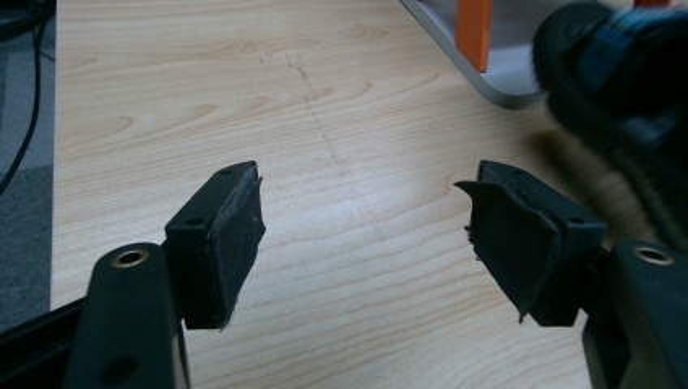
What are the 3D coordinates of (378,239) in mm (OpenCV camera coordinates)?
(20, 25, 199)

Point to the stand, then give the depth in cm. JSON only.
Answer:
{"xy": [474, 31], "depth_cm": 27.7}

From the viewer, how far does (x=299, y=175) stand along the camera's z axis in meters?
0.214

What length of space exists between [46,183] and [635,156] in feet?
3.592

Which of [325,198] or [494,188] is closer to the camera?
[494,188]

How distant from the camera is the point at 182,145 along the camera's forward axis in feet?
0.697

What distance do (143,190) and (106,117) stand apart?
6.3cm

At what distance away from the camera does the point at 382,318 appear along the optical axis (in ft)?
0.573

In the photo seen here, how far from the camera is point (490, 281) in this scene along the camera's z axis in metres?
0.196

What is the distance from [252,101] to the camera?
9.52 inches

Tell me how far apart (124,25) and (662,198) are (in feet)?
1.161

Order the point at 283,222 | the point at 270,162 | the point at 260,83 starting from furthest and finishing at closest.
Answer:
the point at 260,83 > the point at 270,162 > the point at 283,222

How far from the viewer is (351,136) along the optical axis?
23.9 cm

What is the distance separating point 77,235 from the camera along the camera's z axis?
17.2cm

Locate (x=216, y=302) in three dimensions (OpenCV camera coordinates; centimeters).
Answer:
(-2.9, 2.4, 7.9)

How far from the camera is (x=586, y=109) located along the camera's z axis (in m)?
0.172

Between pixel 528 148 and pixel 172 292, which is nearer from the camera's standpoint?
pixel 172 292

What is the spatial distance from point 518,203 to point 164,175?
0.184 meters
